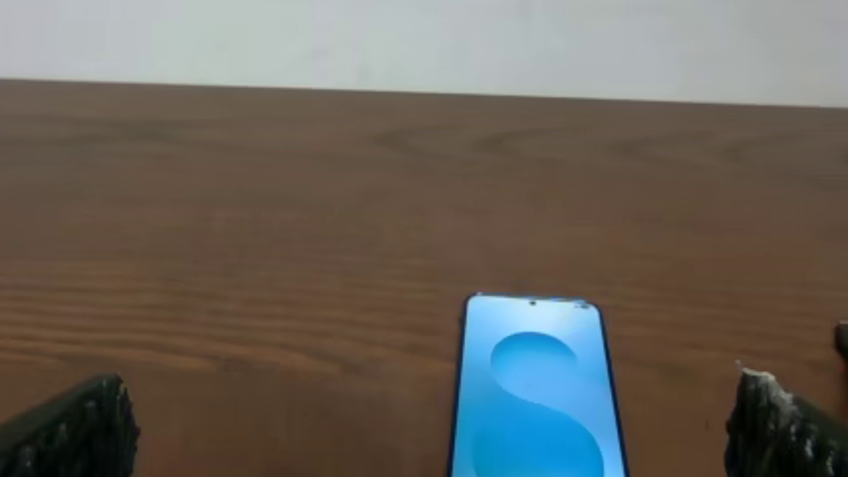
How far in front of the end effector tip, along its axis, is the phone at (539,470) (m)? About 0.118 meters.
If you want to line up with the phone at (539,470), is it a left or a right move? Right.
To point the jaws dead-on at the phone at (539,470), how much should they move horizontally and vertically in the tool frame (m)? 0.040 meters to the right, 0.149 meters down.
